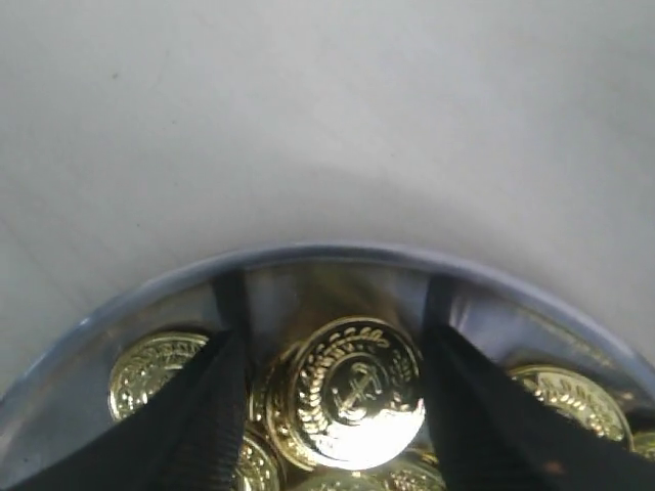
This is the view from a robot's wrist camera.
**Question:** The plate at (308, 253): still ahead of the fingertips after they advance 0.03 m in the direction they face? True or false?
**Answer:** false

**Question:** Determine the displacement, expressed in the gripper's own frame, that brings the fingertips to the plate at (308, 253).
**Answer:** left 0.006 m, then up 0.025 m, then forward 0.012 m

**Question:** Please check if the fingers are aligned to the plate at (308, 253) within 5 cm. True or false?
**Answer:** true

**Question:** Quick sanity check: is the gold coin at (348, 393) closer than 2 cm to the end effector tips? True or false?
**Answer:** true

